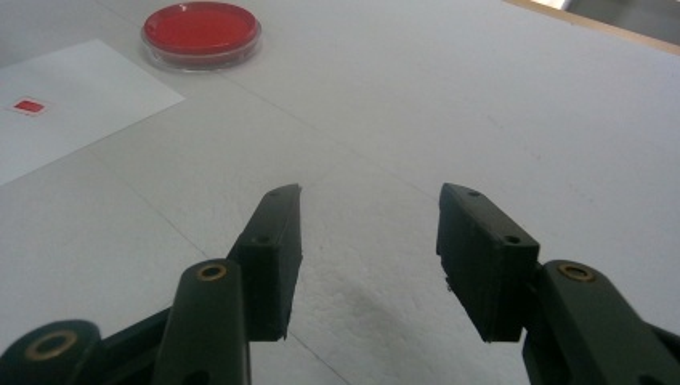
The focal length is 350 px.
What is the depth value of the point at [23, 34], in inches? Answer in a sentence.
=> The z-distance from the camera to the point at [23, 34] is 9.5 in.
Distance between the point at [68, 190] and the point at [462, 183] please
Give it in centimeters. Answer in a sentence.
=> The point at [68, 190] and the point at [462, 183] are 18.8 cm apart.
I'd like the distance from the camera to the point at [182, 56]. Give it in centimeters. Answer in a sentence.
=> The camera sees the point at [182, 56] at a depth of 21.8 cm.
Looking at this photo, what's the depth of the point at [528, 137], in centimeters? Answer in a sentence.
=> The distance from the camera to the point at [528, 137] is 21.2 cm.
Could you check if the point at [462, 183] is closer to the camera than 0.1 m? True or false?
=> false
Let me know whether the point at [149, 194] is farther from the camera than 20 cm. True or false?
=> false
